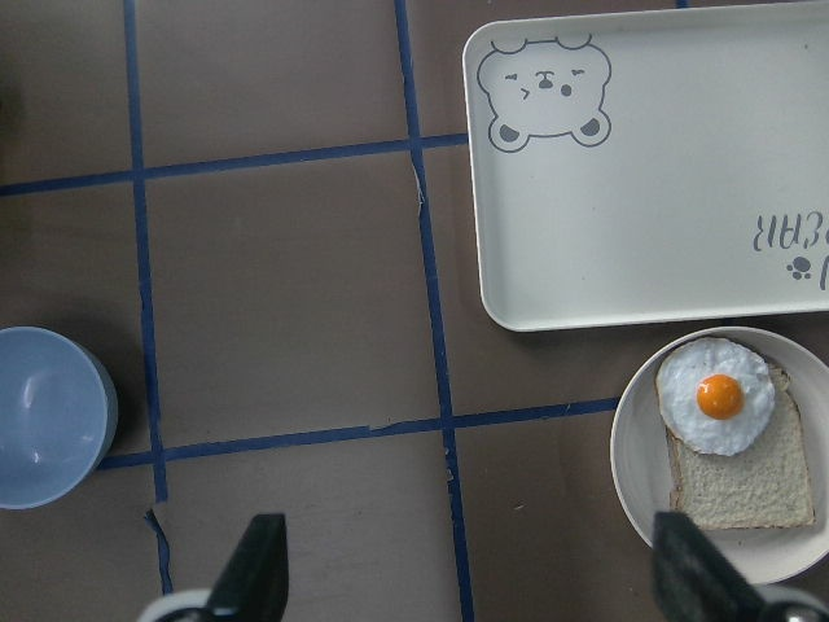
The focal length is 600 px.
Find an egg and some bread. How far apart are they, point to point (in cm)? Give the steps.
Egg: pixel (715, 389), depth ≈ 46.0 cm
Bread: pixel (758, 486), depth ≈ 46.8 cm
Offset across the image ≈ 8.6 cm
Depth offset = 46.8 - 46.0 = 0.8 cm
Total distance = √(offset across the image² + depth offset²) = √(8.6² + 0.8²) = 8.6 cm
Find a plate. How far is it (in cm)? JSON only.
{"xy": [770, 556], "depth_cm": 46.9}
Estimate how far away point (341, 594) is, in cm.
48.5
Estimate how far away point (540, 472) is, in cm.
49.1
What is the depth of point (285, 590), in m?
0.146
